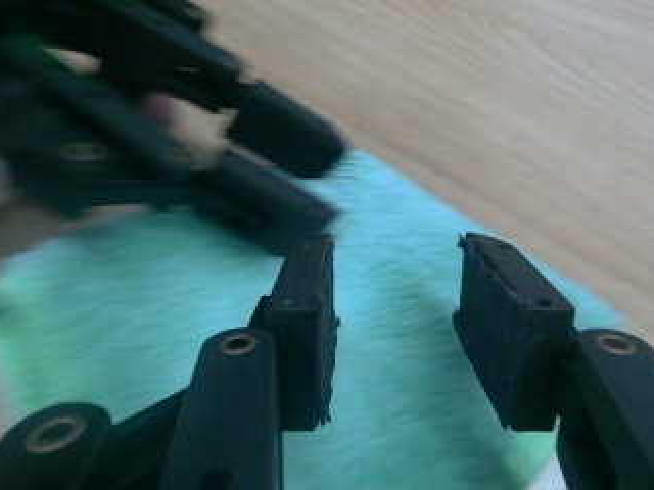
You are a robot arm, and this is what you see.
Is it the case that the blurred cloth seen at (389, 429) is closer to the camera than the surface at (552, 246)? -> Yes.
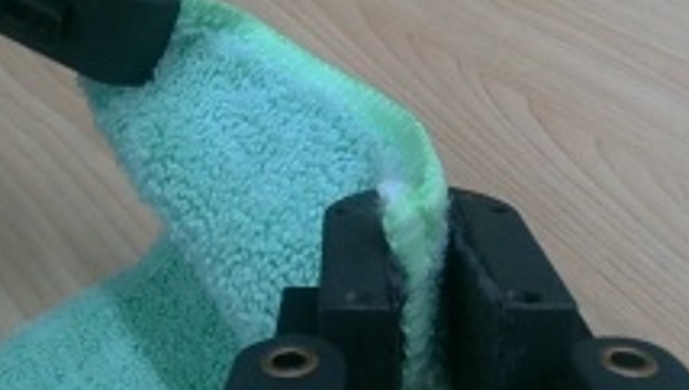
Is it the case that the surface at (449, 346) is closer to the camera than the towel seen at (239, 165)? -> Yes.
